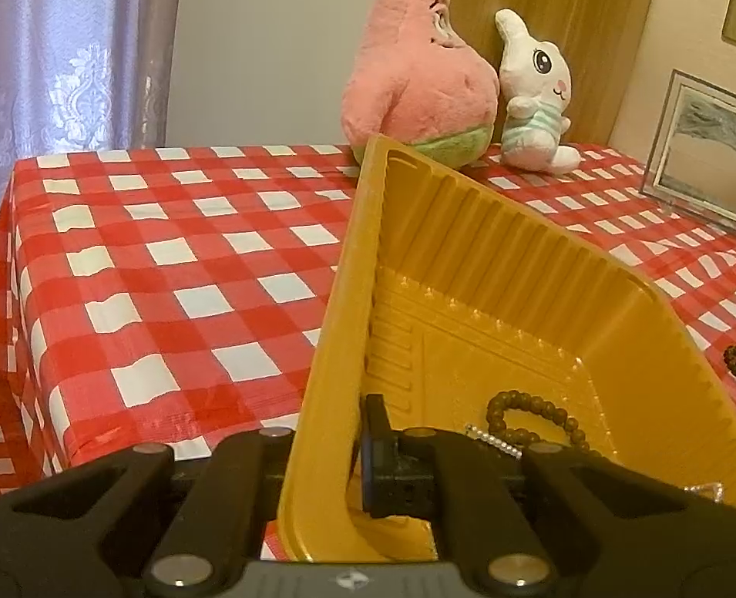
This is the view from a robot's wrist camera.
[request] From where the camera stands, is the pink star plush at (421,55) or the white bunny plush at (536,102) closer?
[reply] The pink star plush
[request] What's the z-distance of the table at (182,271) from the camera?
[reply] 332 mm
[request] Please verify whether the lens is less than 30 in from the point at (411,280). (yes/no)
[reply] Yes
